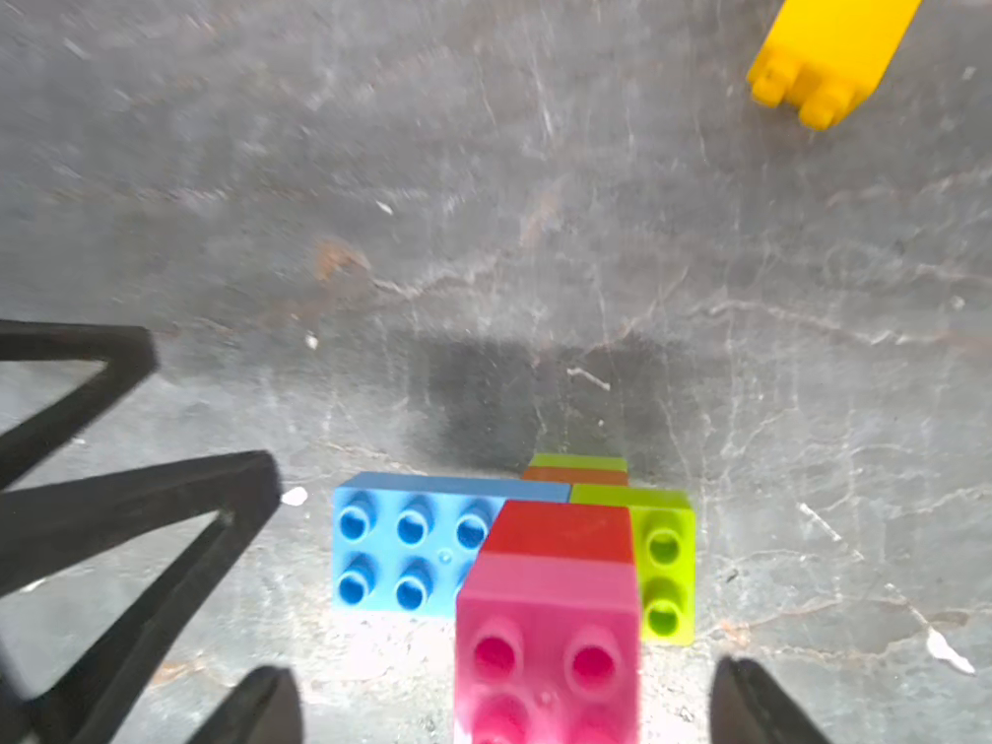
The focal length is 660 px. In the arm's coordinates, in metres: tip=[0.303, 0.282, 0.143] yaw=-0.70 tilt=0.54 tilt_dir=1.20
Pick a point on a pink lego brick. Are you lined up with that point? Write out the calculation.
Pink lego brick: at (547, 680)
Spot straight below the gripper: (525, 649)
Offset right in the image ≈ 0.004 m
Offset up in the image ≈ -0.005 m
Image right, in the arm's axes = (cos(yaw), sin(yaw)) = (cos(-0.70), sin(-0.70)) = (0.765, -0.644)
Image up, in the arm's axes = (-sin(yaw), cos(yaw)) = (0.644, 0.765)
Move = offset right × image right + offset up × image up = 0.004 × (0.765, -0.644) + (-0.005) × (0.644, 0.765) = (0.000, -0.006) m
New position = tip + move = (0.303, 0.282) + (0.000, -0.006) = (0.303, 0.276) m
Length of the move = √(0.000² + (-0.006)²) = 0.006 m
Lined up (within 0.02 m)? 0.006 < 0.02, so yes
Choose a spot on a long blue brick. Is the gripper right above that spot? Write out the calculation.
Long blue brick: at (409, 524)
Spot straight below the gripper: (525, 649)
Offset right in the image ≈ -0.040 m
Offset up in the image ≈ 0.003 m
Image right, in the arm's axes = (cos(yaw), sin(yaw)) = (cos(-0.70), sin(-0.70)) = (0.765, -0.644)
Image up, in the arm's axes = (-sin(yaw), cos(yaw)) = (0.644, 0.765)
Move = offset right × image right + offset up × image up = -0.040 × (0.765, -0.644) + 0.003 × (0.644, 0.765) = (-0.029, 0.028) m
New position = tip + move = (0.303, 0.282) + (-0.029, 0.028) = (0.274, 0.310) m
Length of the move = √((-0.029)² + 0.028²) = 0.040 m
Lined up (within 0.02 m)? 0.040 ≥ 0.02, so no
